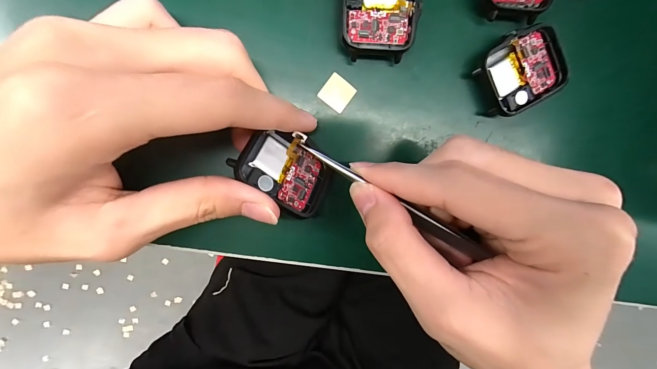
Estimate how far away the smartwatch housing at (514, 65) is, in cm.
15.8
